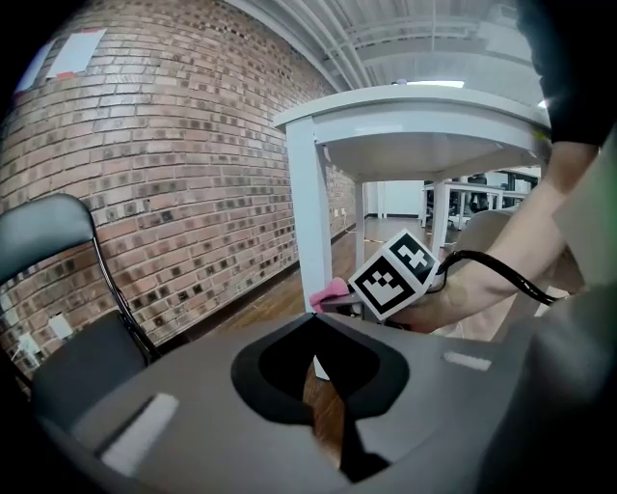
Would you say the spot at pixel x=341, y=178 or the spot at pixel x=265, y=141 is farther from the camera?
a: the spot at pixel x=341, y=178
b: the spot at pixel x=265, y=141
a: the spot at pixel x=341, y=178
How far is the spot at pixel x=376, y=192 from me, looking through this camera?
a: 330.5 cm
b: 163.9 cm
a: 330.5 cm
Report the depth value at the spot at pixel x=365, y=111.
a: 1.8 cm
b: 3.7 cm
c: 7.9 cm
d: 16.6 cm
d: 16.6 cm
How far is the spot at pixel x=345, y=266 from where the picture was taken?
a: 1162.1 cm
b: 556.2 cm
c: 127.4 cm
d: 266.2 cm
c: 127.4 cm
